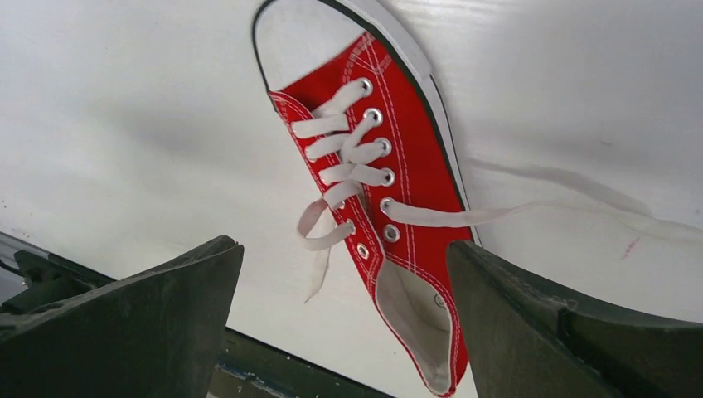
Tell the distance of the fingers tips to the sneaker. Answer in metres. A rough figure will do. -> 0.09 m
